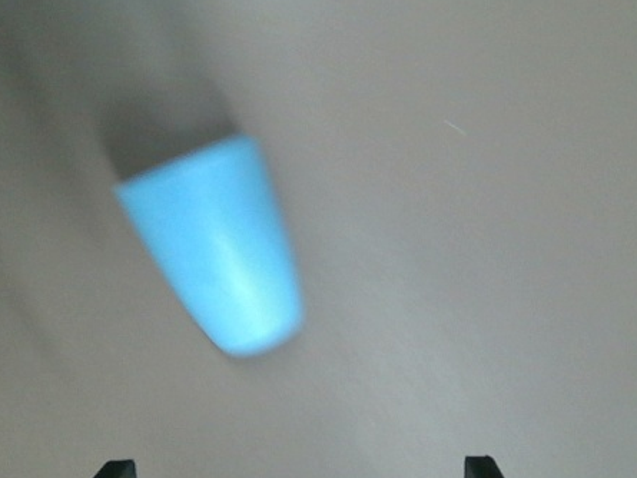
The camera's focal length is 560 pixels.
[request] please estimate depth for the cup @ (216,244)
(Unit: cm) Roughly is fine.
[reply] 28 centimeters or so.
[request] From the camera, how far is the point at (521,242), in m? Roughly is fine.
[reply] I'd estimate 0.37 meters.
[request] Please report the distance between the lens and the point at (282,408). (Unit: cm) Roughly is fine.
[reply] That's 36 centimeters.
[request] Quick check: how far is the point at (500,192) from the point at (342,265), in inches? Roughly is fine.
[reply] It comes to 4 inches.
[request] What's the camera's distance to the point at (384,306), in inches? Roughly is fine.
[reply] It's roughly 14 inches from the lens.
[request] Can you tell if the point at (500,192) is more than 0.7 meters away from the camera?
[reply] no
